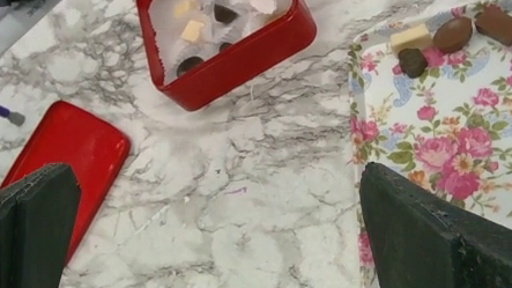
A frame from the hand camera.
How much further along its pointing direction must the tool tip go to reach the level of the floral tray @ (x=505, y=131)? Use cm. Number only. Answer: 16.6
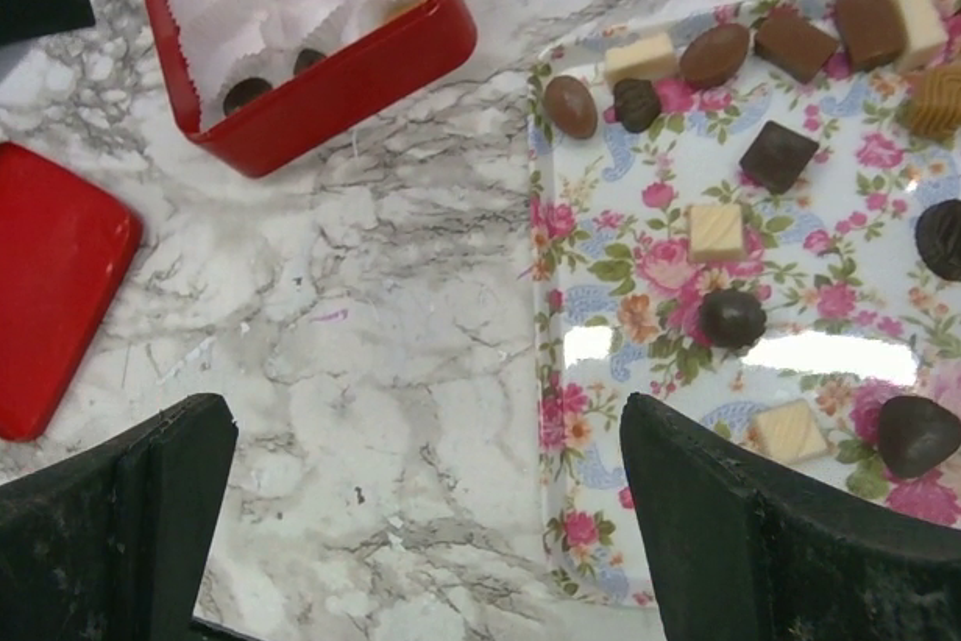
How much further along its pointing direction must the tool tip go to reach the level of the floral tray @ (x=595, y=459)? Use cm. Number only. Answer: 8.4
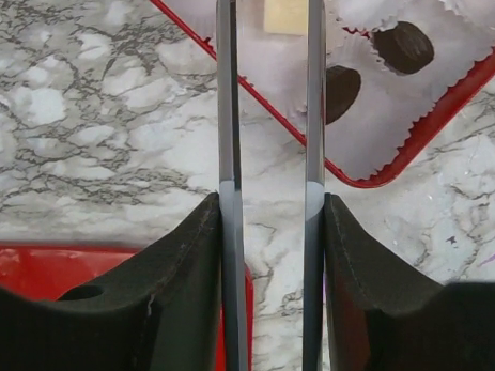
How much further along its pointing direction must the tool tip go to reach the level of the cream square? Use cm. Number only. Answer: 14.0
